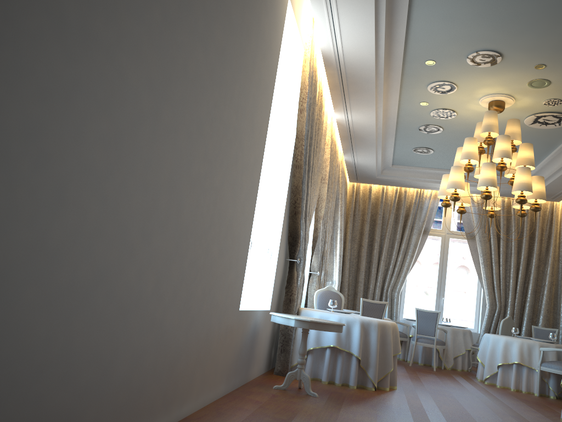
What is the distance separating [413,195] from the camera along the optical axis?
12.3 meters

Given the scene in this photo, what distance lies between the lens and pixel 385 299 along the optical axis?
11.7 meters

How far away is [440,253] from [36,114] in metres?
11.6

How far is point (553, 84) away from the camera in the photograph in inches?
263

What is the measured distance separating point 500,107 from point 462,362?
541cm

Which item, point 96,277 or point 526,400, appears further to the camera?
point 526,400

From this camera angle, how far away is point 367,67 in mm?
6439

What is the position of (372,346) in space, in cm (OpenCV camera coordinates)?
(113, 167, 599)

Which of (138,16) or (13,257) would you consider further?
(138,16)

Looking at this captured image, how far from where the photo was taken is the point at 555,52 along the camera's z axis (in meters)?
5.91

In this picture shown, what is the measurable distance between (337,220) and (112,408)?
8.62 metres

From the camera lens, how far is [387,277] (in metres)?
11.8

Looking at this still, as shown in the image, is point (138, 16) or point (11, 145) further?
point (138, 16)

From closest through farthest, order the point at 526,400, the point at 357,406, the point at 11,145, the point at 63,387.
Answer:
1. the point at 11,145
2. the point at 63,387
3. the point at 357,406
4. the point at 526,400

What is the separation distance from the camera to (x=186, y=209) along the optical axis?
3.13 metres

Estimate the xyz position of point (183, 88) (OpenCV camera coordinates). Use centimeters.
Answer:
(-58, -73, 289)

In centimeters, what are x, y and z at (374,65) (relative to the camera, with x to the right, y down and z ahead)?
(121, -190, 634)

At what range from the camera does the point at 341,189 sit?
1077 centimetres

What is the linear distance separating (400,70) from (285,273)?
3.26 meters

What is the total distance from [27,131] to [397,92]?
6.57m

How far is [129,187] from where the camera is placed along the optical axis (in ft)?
7.94

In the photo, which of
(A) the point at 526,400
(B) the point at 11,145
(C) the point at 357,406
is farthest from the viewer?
(A) the point at 526,400

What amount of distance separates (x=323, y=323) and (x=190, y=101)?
2.85 metres
